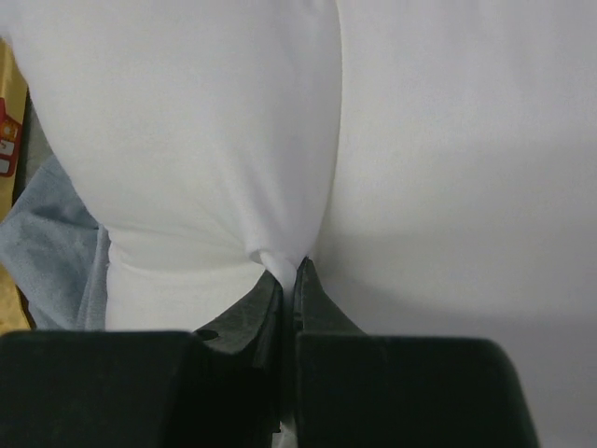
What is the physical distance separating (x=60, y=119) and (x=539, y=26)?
0.716ft

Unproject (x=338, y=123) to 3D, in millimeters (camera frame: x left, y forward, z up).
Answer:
(-15, 166, 45)

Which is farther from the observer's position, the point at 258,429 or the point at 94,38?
the point at 94,38

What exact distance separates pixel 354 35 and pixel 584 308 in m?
0.153

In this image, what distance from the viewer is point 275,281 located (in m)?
0.115

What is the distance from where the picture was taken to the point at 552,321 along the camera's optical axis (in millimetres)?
154

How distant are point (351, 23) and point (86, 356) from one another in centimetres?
17.1

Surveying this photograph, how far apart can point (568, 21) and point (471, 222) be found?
8.8cm

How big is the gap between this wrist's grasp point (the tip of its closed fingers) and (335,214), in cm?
3.5

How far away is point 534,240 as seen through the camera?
0.498ft

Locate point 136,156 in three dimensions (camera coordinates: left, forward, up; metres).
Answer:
(0.079, 0.170, 0.031)

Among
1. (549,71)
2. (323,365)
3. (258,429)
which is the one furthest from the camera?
(549,71)

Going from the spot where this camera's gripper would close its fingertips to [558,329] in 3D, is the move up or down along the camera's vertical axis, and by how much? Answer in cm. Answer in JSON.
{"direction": "down", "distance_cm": 2.7}

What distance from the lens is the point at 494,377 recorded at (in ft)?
0.104

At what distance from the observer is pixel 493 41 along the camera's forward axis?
150mm

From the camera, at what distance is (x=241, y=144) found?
155mm

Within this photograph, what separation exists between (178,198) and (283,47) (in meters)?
0.082

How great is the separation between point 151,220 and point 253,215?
6.0cm

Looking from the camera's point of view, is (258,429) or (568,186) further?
(568,186)

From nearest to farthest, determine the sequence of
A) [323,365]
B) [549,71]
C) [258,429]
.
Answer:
[323,365]
[258,429]
[549,71]

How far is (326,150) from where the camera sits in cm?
16.5

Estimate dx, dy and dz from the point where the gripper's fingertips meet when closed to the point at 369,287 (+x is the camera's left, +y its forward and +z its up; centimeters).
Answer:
(-3.5, 1.9, -1.2)

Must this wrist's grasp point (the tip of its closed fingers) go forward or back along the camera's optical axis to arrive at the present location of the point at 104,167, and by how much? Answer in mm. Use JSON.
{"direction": "forward", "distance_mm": 25}

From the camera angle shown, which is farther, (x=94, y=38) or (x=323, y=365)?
(x=94, y=38)

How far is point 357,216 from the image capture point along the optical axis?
165 millimetres

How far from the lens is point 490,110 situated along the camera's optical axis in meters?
0.149

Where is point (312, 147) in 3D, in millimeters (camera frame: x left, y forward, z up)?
(-3, 163, 33)
